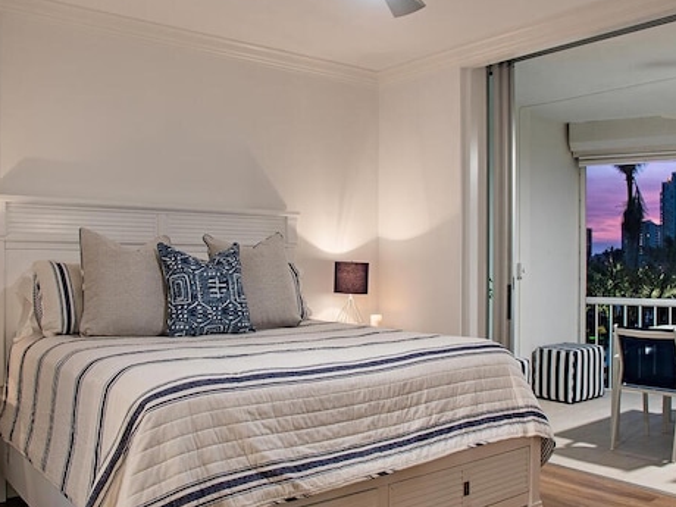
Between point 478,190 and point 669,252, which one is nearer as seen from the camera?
point 478,190

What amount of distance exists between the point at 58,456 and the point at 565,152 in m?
5.46

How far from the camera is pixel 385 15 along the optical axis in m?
3.97

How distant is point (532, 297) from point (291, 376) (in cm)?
440

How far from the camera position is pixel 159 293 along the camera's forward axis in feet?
11.2

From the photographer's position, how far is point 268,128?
4701 mm

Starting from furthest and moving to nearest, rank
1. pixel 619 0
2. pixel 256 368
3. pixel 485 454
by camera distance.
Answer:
pixel 619 0 → pixel 485 454 → pixel 256 368

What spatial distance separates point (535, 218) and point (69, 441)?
487 centimetres

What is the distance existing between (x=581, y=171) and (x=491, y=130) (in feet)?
8.14

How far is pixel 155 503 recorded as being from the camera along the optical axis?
1890 millimetres

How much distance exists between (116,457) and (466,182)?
3.17 metres

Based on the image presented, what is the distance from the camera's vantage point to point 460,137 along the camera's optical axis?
461cm

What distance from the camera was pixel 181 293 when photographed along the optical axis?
3.37 m

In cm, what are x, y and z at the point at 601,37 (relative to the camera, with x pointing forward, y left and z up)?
(399, -152, 124)

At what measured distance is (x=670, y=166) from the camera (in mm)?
6068

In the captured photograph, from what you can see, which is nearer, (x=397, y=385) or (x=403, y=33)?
(x=397, y=385)

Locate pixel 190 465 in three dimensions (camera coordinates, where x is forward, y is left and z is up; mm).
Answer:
(1955, 413, -592)

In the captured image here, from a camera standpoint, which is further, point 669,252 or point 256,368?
point 669,252

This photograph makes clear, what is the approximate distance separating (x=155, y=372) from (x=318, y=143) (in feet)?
9.90

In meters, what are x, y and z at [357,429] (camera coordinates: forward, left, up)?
(2.35, -0.07, -0.60)

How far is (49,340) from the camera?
3.20 metres

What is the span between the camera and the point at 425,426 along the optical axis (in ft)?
8.34

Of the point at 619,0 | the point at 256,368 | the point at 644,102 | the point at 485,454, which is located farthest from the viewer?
the point at 644,102
